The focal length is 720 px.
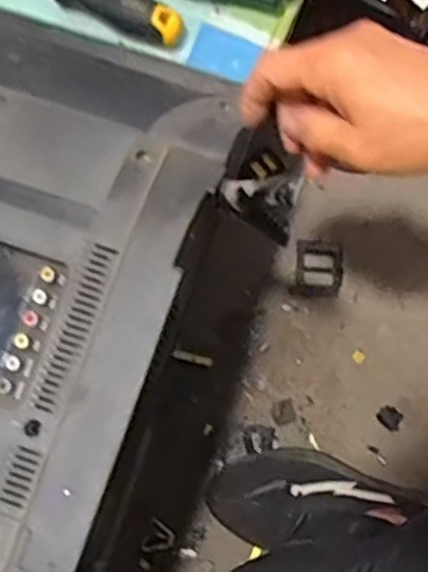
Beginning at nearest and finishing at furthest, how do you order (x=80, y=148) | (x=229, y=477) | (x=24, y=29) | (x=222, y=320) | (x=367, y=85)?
(x=367, y=85), (x=80, y=148), (x=24, y=29), (x=229, y=477), (x=222, y=320)

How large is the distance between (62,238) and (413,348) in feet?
1.558

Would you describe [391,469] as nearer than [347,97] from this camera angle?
No

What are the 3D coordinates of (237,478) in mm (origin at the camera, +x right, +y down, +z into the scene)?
(23, 192, 702)

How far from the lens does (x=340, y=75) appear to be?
1.211ft

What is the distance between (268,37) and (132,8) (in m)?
0.102

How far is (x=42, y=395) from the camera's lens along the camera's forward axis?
0.411 metres

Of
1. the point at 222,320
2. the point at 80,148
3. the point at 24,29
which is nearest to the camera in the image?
the point at 80,148

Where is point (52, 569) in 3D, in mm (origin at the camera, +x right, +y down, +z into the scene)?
(-86, 151, 372)

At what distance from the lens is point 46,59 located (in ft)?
1.661

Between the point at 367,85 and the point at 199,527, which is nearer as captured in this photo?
the point at 367,85

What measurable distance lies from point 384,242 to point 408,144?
0.442m

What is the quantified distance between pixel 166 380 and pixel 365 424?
22.0cm

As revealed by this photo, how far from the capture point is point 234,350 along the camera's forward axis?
0.772 m

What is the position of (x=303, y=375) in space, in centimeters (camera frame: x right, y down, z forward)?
(9.8, 9.7, 77.3)

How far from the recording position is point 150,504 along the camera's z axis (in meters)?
0.988

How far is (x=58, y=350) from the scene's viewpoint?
419 millimetres

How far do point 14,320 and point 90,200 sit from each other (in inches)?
3.53

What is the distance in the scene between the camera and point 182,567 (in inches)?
28.38

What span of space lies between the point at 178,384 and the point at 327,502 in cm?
21.1

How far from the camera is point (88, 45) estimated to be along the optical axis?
52.5cm

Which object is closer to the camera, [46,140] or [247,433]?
[46,140]

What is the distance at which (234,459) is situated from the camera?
74.2 centimetres
